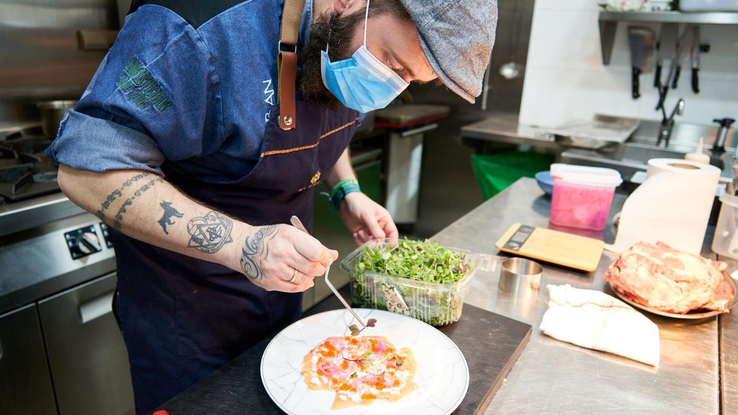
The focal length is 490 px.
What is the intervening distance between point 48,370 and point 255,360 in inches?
45.5

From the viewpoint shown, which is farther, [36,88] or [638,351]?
[36,88]

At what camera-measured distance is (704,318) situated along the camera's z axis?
1162mm

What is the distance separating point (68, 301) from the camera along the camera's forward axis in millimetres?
1666

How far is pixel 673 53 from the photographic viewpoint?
116 inches

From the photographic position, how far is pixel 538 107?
347cm

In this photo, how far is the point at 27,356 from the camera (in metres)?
1.59

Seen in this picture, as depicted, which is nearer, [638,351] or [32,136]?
[638,351]

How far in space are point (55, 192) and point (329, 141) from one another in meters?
1.03

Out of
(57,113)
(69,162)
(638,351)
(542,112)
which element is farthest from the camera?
(542,112)

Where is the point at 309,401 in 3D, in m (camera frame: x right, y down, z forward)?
(-0.10, 0.32, 0.80)

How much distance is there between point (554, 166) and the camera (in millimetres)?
1672

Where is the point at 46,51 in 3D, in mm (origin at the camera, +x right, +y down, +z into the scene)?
(-1382, -667, 2119)

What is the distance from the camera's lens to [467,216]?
1812 mm

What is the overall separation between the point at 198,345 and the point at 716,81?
10.4ft

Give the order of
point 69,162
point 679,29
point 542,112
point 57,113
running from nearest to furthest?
point 69,162
point 57,113
point 679,29
point 542,112

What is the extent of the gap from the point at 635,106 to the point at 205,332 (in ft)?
9.84

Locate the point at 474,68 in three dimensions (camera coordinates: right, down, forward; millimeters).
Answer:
(200, -264, 940)

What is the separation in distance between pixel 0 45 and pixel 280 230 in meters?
1.82

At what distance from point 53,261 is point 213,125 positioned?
100cm

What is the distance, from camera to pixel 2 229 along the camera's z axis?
1455 millimetres

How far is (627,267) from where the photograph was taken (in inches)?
48.1
